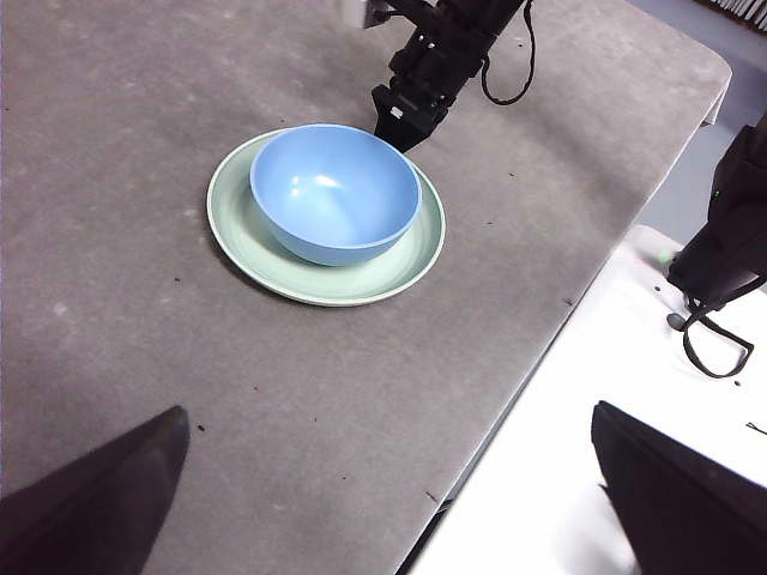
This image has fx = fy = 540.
Ignoring sideways offset, the green plate located at (237,224) is ahead of the fingertips along the gripper's axis by 33.4 cm.
Compared with the fingertips, the green plate located at (237,224) sits off to the side by 12.8 cm to the left.
To be level with the blue bowl located at (337,194), the gripper must still advance 38.7 cm.
Relative to the gripper, the blue bowl located at (337,194) is on the left.
